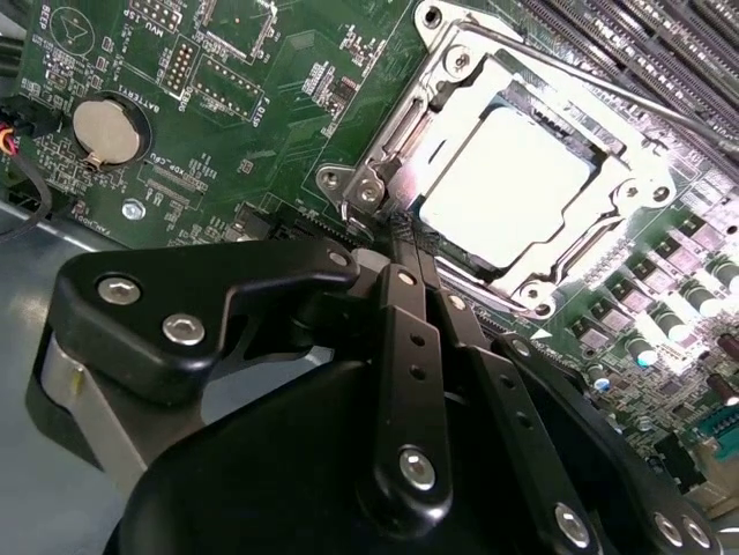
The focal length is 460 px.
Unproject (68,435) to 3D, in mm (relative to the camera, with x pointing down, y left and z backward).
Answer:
(27, 51, -77)

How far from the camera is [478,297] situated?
17.2cm

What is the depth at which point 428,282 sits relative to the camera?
0.123 m

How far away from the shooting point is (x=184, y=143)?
146mm

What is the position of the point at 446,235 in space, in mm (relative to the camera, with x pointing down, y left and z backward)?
(-13, -26, -152)

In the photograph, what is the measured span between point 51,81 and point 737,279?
233 mm

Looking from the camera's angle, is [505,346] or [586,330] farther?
[586,330]

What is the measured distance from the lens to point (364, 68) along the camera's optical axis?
0.133m

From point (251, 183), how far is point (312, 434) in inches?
4.07

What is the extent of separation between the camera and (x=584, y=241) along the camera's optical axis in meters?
0.155

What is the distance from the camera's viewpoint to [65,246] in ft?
0.508

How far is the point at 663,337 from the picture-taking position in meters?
0.178

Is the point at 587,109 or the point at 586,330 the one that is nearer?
the point at 587,109

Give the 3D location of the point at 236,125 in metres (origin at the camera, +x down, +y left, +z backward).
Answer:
(-0.047, 0.041, -0.143)

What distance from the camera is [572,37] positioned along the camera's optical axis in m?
0.126

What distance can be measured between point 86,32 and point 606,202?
16.8cm

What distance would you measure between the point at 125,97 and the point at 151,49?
0.058 feet

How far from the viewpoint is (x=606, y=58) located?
128 mm

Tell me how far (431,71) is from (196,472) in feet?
0.382

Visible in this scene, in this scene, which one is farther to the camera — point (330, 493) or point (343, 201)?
point (343, 201)

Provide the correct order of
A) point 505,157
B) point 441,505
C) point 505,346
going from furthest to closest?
point 505,157, point 505,346, point 441,505

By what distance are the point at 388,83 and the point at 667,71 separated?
3.15 inches

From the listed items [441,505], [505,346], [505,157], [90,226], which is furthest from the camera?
[90,226]
